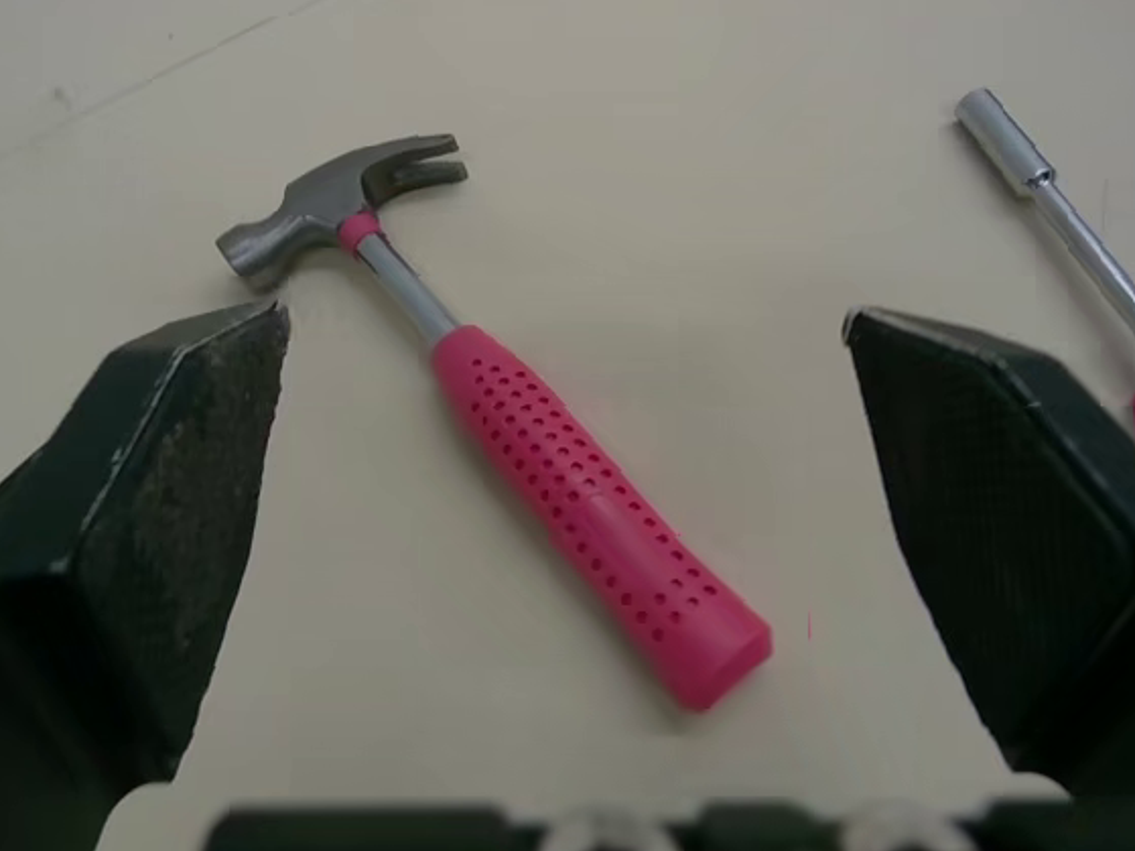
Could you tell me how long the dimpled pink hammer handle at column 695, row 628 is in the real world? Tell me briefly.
around 0.096 m

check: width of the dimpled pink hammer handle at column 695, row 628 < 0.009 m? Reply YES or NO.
NO

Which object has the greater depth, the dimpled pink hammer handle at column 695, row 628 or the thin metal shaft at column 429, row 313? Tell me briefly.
Probably the thin metal shaft.

